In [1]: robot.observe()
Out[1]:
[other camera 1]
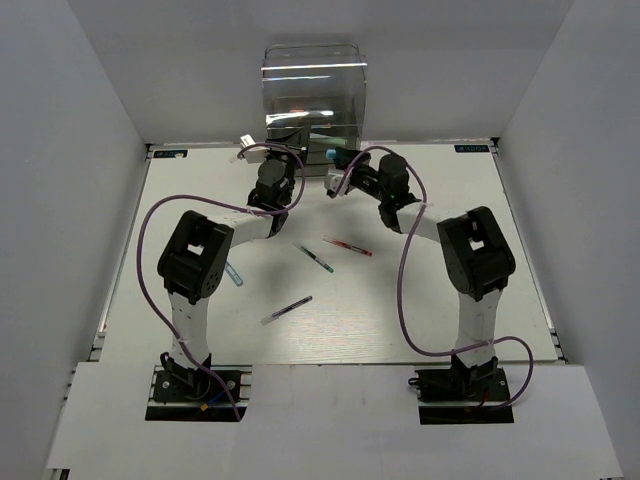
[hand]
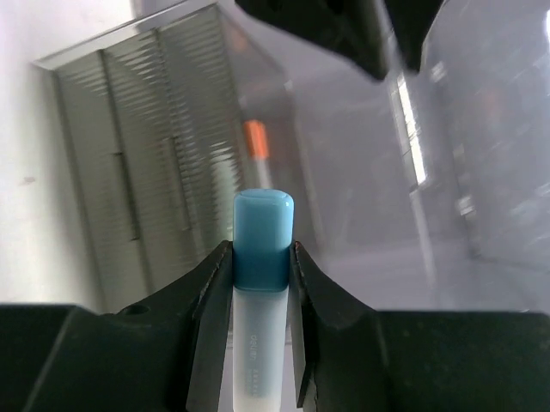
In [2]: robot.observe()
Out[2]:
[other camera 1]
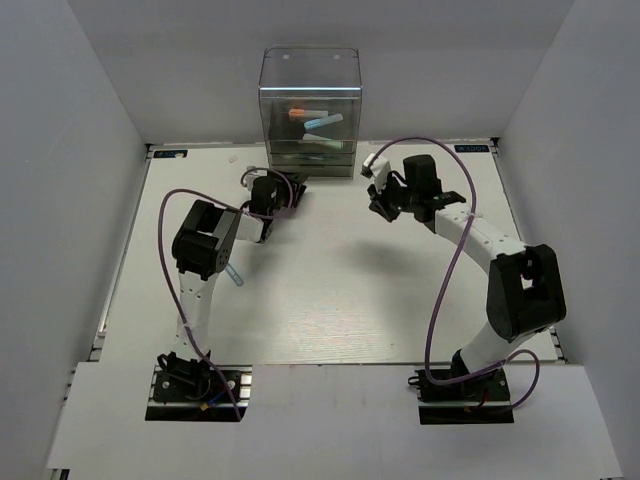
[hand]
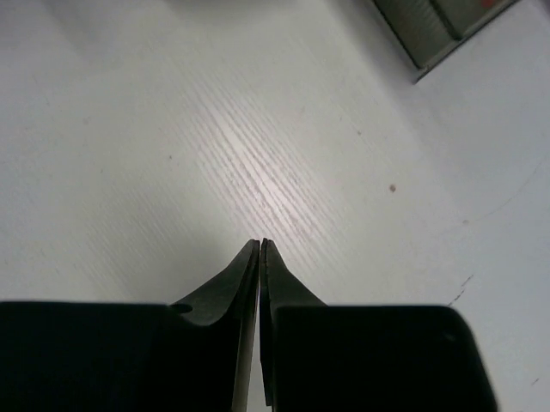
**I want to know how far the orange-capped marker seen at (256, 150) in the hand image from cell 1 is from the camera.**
approx. 0.391 m

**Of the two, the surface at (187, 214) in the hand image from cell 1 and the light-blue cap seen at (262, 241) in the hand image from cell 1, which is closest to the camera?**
the light-blue cap seen at (262, 241) in the hand image from cell 1

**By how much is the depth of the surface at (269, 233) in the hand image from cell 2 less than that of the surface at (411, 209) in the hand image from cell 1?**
0.090 m

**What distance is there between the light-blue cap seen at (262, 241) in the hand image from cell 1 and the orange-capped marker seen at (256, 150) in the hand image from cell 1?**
approx. 0.272 m

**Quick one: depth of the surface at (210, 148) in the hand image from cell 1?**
approx. 0.239 m

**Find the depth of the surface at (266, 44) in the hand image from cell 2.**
approx. 0.284 m

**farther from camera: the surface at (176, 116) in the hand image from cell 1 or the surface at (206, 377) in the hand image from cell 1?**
the surface at (176, 116) in the hand image from cell 1

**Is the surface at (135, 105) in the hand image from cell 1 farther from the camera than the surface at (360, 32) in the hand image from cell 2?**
no

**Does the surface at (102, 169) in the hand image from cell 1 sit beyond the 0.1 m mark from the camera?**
yes

